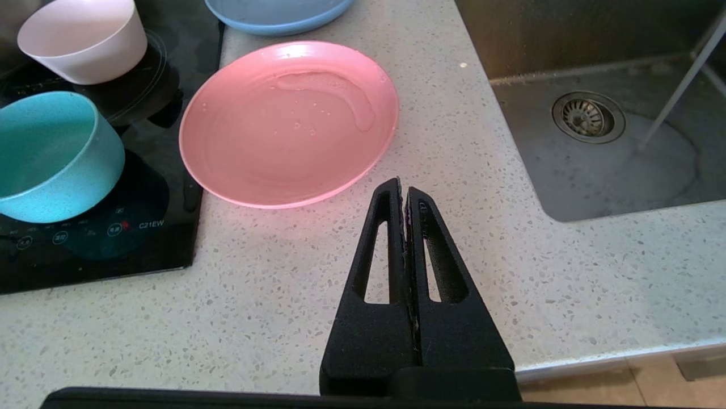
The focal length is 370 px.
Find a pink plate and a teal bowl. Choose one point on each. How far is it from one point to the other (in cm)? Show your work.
Pink plate: at (291, 120), depth ~ 37.2 cm
Teal bowl: at (61, 146), depth ~ 36.4 cm
Offset in the image plane ~ 23.0 cm
Depth offset = 37.2 - 36.4 = 0.8 cm
Total distance = sqrt(offset in the image plane**2 + depth offset**2) = sqrt(23.0**2 + 0.8**2) = 23.0 cm
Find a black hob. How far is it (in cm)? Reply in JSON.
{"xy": [132, 236], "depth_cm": 31.4}
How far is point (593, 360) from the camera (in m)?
0.24
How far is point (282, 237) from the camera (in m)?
0.30
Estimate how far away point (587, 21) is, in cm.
60.9
